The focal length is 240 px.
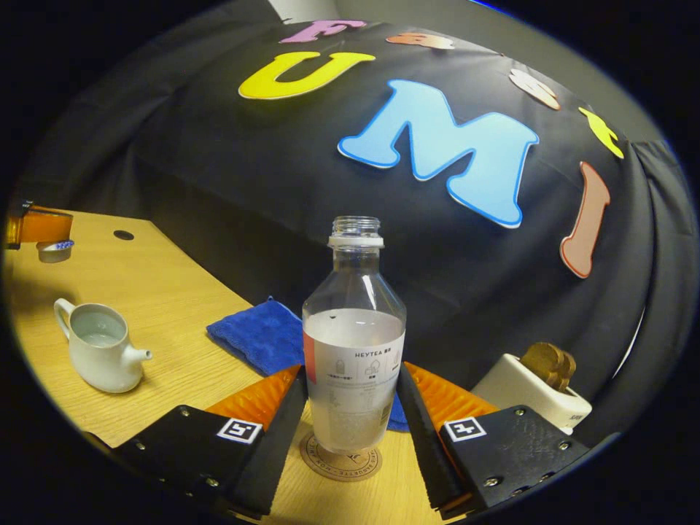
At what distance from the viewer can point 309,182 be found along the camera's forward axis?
372 mm

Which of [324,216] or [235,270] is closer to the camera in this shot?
[324,216]

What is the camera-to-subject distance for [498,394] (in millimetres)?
214

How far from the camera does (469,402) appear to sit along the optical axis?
0.078m

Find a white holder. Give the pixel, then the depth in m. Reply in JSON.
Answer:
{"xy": [524, 389], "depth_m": 0.173}

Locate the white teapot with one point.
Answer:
[100,355]

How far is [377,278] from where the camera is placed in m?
0.113

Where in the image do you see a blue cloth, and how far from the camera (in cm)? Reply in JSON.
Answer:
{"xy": [258, 335], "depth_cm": 28.0}

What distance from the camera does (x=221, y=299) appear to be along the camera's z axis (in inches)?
14.69

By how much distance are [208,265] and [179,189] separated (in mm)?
241

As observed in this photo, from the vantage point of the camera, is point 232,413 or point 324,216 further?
point 324,216

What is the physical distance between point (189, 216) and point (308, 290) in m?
0.349

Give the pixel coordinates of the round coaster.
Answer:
(340,461)

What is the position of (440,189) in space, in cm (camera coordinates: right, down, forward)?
(14.7, -13.6, 34.0)

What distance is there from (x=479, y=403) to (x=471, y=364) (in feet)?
1.098

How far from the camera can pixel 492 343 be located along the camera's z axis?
33.1cm

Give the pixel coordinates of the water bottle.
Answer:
(354, 343)

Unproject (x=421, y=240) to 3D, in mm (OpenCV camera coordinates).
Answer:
(112, -40, 347)

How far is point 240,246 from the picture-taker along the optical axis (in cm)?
40.5

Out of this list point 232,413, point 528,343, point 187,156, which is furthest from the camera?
point 187,156

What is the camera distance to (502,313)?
1.074ft

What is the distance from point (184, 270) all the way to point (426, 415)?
0.492 meters
